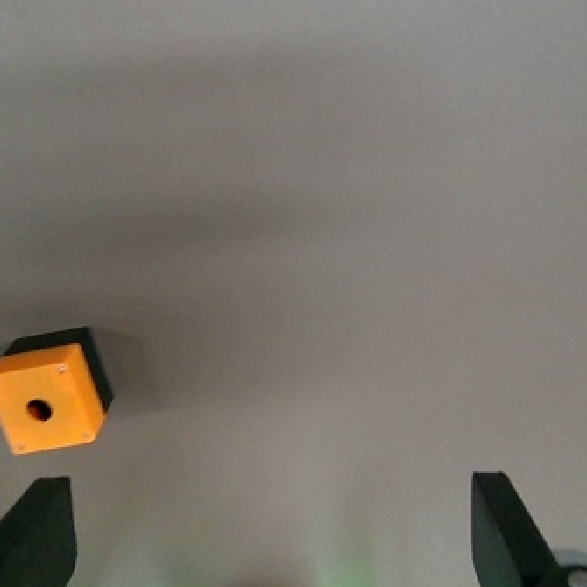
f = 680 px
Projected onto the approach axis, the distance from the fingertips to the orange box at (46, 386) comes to 0.374 m.
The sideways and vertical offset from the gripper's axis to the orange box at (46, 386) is 0.204 m to the left and 0.102 m down.
